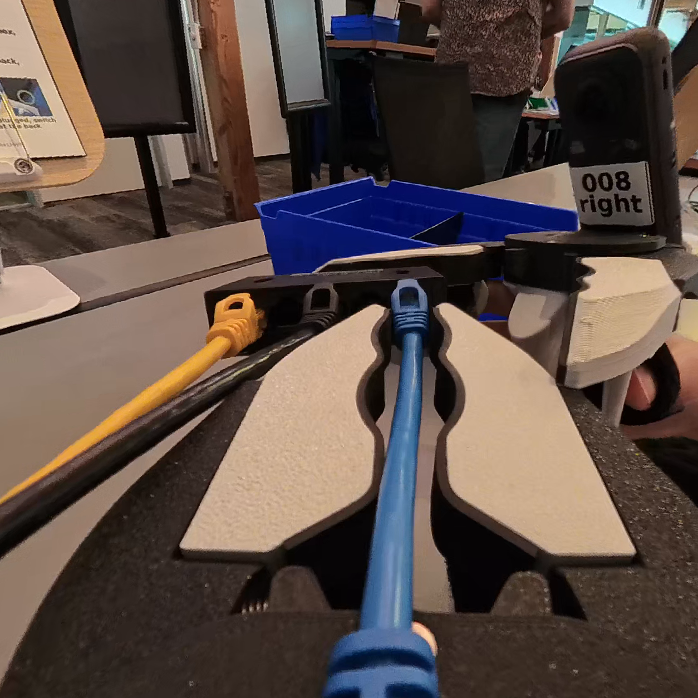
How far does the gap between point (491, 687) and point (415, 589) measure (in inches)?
7.72

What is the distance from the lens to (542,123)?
13.457 feet

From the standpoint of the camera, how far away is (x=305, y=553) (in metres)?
0.067

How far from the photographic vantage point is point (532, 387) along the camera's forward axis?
0.091 metres

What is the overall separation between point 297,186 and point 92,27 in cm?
46.0

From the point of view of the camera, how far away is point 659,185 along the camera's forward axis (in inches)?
6.89

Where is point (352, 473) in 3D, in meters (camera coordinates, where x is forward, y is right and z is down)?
(0.076, 0.001, 0.021)

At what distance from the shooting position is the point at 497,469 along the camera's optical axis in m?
0.074

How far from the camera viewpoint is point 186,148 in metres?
4.665

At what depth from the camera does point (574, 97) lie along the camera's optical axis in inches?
7.10

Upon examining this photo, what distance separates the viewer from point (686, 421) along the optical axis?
219 mm

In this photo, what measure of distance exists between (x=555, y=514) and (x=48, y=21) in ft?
1.859

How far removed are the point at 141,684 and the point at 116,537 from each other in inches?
0.95

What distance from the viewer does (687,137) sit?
28.88 inches

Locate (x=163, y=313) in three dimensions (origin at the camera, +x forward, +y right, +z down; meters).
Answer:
(0.490, -0.181, -0.037)

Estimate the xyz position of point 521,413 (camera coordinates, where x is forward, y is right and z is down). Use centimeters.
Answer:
(8.4, 3.5, 1.3)

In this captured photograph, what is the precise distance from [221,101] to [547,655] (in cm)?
330.4

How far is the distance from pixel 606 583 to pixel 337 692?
1.45 inches
